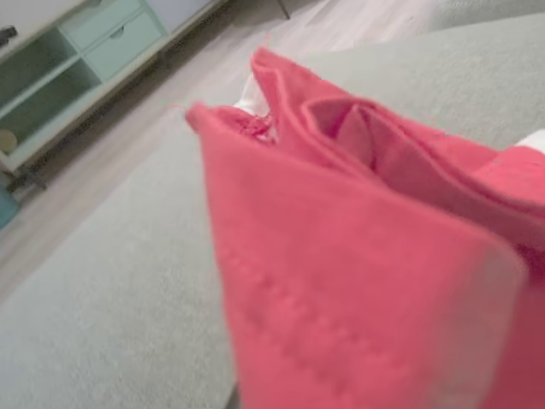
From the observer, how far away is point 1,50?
1891 mm

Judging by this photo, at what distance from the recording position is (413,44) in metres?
0.38

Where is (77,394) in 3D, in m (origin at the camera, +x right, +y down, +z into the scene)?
(-0.123, 0.121, 0.274)

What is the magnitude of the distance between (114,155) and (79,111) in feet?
1.21

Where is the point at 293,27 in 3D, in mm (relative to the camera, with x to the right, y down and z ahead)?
(96, -787, 1931)

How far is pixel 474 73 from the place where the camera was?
0.928 feet

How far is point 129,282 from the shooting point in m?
0.32

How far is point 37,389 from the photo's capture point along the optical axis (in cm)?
30.9

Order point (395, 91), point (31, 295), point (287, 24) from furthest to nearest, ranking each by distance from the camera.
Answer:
point (287, 24)
point (31, 295)
point (395, 91)

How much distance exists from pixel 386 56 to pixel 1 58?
6.214 feet

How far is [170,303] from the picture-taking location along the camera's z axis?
276 millimetres

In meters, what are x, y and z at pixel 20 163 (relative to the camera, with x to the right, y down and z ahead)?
(-1.041, -0.169, 1.881)

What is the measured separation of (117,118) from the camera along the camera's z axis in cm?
219.3

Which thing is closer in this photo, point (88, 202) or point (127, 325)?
point (127, 325)

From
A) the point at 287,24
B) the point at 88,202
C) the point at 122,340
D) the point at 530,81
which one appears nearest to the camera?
the point at 530,81

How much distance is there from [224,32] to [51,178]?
3.976 feet

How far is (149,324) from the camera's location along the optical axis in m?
0.27

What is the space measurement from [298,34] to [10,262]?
139.1cm

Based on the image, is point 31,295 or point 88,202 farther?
point 88,202

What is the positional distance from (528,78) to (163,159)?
1.171 ft

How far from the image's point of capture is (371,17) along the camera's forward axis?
61.77 inches

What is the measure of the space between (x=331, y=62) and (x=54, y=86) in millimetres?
1956

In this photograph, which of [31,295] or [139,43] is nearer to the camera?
[31,295]
